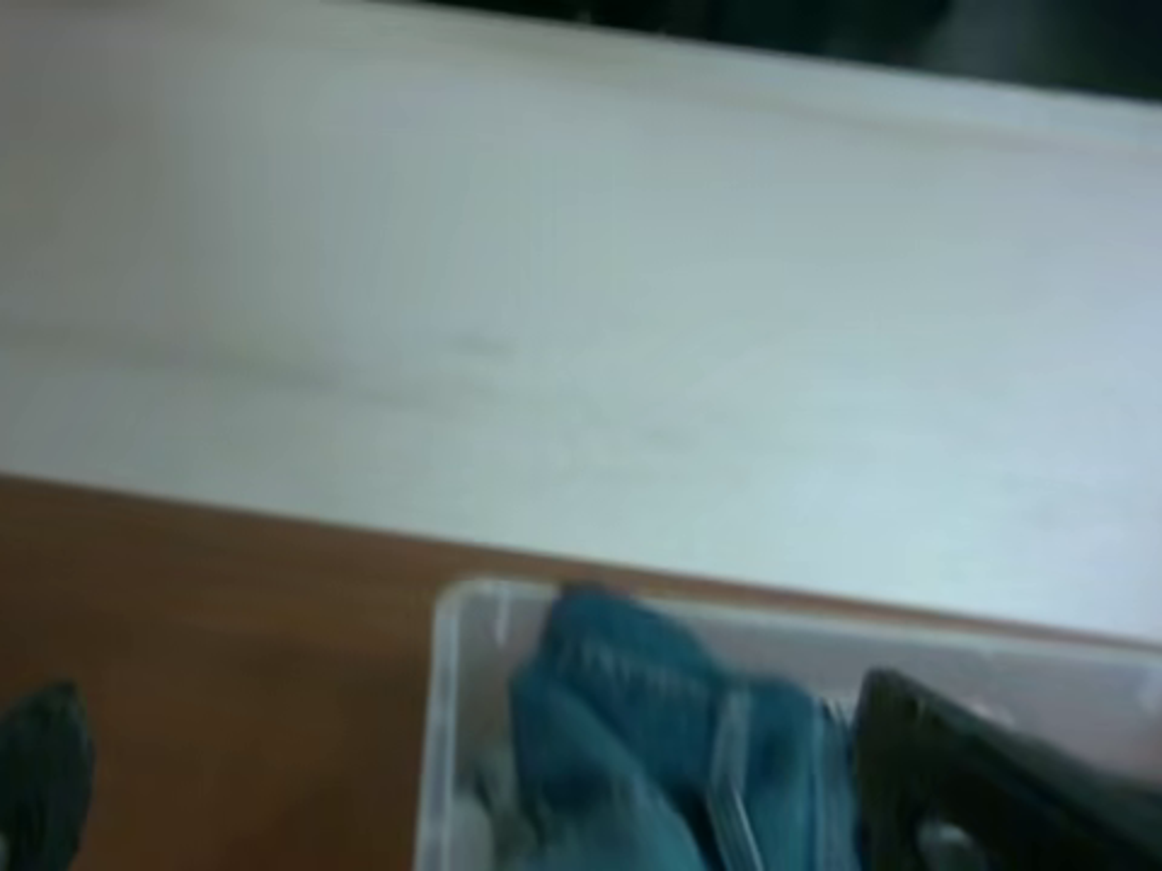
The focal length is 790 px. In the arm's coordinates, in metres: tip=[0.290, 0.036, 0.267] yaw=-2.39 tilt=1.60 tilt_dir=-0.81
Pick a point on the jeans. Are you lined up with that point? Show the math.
Jeans: pixel (681, 753)
Where the gripper would land if lowered vertically: below the image
Gap right in the image ≈ 0.109 m
Gap up in the image ≈ 0.173 m
Image right, in the arm's axes = (cos(yaw), sin(yaw)) = (cos(-2.39), sin(-2.39)) = (-0.731, -0.683)
Image up, in the arm's axes = (-sin(yaw), cos(yaw)) = (0.683, -0.731)
Move = gap right · image right + gap up · image up = 0.109 · (-0.731, -0.683) + 0.173 · (0.683, -0.731) = (0.038, -0.201) m
New position = tip + move = (0.290, 0.036) + (0.038, -0.201) = (0.328, -0.165) m
Length of the move = √(0.038² + (-0.201)²) = 0.205 m
Lined up (within 0.02 m)? 0.205 ≥ 0.02, so no
